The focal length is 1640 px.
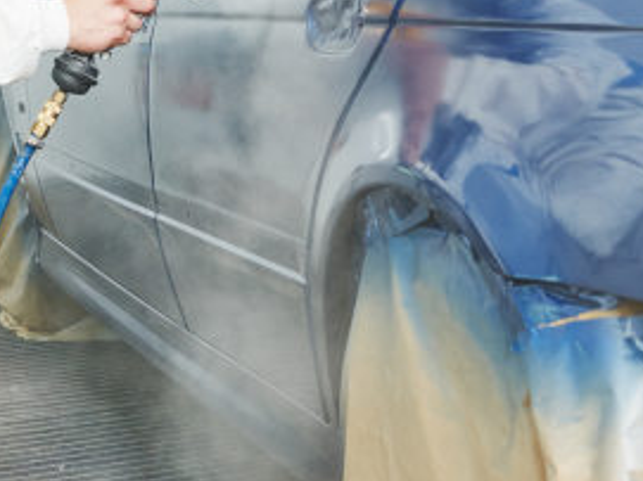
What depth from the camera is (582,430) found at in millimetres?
1569

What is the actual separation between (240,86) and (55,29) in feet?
0.94

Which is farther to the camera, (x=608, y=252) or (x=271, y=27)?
(x=271, y=27)

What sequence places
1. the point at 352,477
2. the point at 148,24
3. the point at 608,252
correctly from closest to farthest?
the point at 608,252 < the point at 352,477 < the point at 148,24

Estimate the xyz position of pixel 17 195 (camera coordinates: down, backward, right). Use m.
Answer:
(-0.11, -3.88, -0.71)

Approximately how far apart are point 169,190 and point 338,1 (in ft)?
2.21

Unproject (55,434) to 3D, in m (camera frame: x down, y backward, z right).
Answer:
(0.40, -3.43, -0.54)

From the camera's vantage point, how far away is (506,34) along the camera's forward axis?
5.58 ft

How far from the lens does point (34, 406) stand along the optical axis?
361 centimetres

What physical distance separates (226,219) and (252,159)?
0.16 meters

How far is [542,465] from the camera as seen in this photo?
1.60 m

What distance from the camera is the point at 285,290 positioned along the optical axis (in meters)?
2.26

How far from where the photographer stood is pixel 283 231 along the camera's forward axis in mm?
2214

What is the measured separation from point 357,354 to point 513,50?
0.49 m

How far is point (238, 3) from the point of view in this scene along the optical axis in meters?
2.33

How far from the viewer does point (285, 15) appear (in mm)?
2181

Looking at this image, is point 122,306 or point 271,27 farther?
point 122,306

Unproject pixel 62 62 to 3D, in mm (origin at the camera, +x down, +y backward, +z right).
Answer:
(-245, -2251, -354)

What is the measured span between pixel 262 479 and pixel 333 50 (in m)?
1.29

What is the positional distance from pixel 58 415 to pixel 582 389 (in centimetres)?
213

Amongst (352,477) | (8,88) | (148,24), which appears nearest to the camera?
(352,477)

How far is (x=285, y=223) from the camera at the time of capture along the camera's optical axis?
220 centimetres

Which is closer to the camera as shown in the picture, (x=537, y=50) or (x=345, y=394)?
(x=537, y=50)
